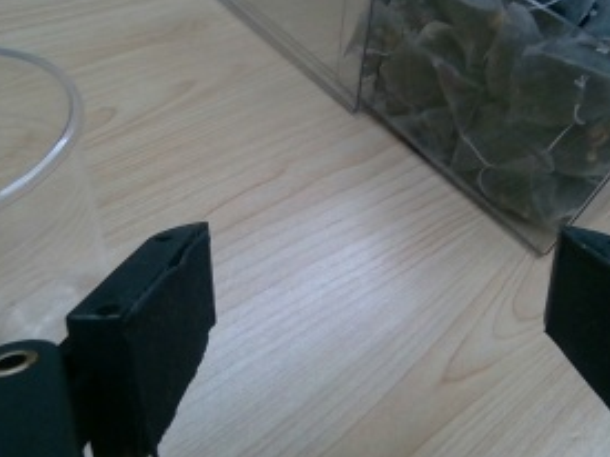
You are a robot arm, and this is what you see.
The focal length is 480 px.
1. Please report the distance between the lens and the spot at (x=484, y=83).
I'd say 8.2 in.
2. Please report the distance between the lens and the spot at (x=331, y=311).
I'd say 7.8 in.
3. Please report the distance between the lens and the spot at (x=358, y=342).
I'd say 7.5 in.
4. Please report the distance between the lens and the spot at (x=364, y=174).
I'd say 10.0 in.
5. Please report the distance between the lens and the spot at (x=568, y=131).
I'd say 7.3 in.
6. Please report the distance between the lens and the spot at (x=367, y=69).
I'd say 10.4 in.
